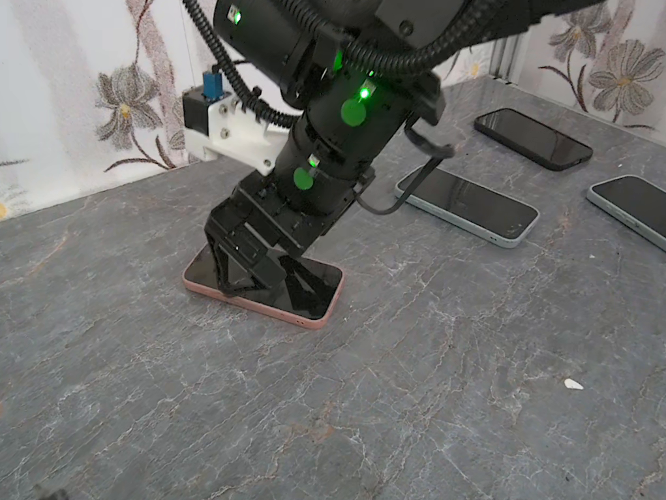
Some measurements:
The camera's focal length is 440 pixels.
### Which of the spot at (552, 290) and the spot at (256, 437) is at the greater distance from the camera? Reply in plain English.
The spot at (552, 290) is more distant.

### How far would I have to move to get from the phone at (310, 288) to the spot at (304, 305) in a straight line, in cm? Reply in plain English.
Close to 1.9 centimetres.

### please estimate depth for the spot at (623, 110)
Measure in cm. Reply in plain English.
76.9 centimetres, roughly.

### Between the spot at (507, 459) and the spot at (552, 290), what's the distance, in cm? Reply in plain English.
18.0 centimetres

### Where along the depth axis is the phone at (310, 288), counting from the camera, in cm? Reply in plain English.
That's 40.8 centimetres.

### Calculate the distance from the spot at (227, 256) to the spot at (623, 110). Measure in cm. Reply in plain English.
Straight line: 72.7 centimetres.

